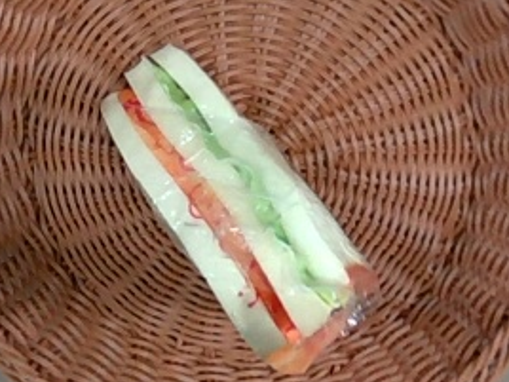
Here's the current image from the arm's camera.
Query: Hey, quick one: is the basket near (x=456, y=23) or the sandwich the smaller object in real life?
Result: sandwich
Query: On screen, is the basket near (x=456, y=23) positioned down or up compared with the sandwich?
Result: up
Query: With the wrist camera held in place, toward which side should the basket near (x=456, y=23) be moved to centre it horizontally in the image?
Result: left
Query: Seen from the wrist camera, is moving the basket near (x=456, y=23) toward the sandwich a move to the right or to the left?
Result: left
